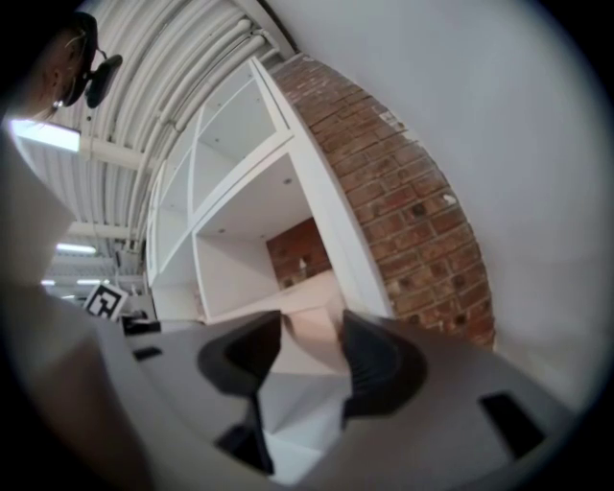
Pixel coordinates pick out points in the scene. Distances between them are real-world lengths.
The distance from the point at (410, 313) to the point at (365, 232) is 27 centimeters.
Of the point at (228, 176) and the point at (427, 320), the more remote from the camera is the point at (427, 320).
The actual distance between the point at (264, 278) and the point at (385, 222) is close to 39 centimeters.
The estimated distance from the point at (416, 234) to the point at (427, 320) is 25 centimeters.
